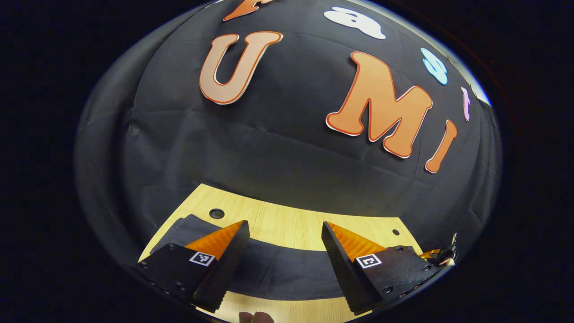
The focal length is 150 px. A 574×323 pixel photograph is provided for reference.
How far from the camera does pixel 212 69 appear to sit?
1.119 feet

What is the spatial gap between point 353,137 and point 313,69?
27.1 centimetres

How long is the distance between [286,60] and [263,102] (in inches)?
6.57

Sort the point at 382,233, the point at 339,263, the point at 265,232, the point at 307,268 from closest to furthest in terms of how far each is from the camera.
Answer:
the point at 339,263 < the point at 307,268 < the point at 265,232 < the point at 382,233

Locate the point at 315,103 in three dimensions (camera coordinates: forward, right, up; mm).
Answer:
(380, 83, 201)

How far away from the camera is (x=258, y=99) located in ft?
1.285

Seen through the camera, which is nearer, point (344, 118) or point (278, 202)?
point (344, 118)

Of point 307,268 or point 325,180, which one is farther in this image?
point 325,180

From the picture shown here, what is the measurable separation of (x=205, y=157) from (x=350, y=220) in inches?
30.68

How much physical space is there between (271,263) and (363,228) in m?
0.516

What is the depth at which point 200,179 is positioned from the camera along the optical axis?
1.978 feet

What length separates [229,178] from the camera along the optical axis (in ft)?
1.936

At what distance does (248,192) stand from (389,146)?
0.623 m

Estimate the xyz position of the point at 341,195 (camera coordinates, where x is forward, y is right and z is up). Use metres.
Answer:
(0.586, 0.243, -0.157)

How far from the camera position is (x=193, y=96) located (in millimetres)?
411

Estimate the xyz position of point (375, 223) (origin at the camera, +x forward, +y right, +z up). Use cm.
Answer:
(64.6, 51.2, -38.7)

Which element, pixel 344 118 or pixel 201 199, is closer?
pixel 344 118

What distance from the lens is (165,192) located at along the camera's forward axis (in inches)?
21.68

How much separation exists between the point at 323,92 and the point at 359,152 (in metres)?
0.261

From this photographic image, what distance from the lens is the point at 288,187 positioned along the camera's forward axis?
22.76 inches

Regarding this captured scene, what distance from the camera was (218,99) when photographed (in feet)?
1.291

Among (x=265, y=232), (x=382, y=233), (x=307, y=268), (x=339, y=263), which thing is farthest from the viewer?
(x=382, y=233)

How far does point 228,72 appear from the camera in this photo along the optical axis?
1.121 feet
